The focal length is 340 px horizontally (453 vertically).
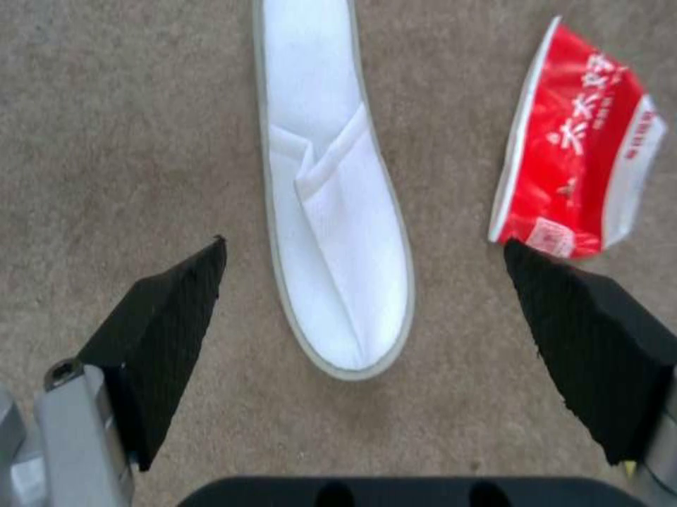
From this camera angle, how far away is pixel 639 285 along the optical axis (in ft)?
1.085

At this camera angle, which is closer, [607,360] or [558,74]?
[607,360]

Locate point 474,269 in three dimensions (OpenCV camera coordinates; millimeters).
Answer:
(124, 11, 306)

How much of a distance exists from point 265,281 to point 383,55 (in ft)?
0.589

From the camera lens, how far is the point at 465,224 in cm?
30.5

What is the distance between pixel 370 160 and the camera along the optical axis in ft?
0.865

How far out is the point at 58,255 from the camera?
0.851 ft

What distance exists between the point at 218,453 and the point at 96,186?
18.8cm

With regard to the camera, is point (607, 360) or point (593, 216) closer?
point (607, 360)

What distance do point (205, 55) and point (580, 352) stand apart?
29.0 cm

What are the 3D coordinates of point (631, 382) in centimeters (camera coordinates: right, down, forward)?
(6.9, 2.3, 7.8)

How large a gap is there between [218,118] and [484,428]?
312 mm

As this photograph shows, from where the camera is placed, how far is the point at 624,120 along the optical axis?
0.893 feet

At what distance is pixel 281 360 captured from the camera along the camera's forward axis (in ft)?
0.928

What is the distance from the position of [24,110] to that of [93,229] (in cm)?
8.4

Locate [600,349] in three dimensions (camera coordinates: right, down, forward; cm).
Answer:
(6.8, 1.9, 8.6)

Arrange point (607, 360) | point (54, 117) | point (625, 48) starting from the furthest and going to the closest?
point (625, 48) > point (54, 117) > point (607, 360)

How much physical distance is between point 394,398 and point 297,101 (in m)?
0.205

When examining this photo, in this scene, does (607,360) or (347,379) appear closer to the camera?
(607,360)

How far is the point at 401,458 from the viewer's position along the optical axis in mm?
298

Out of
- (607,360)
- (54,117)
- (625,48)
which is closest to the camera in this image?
(607,360)

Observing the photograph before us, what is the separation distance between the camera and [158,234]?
10.61 inches

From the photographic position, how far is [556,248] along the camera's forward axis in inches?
11.88
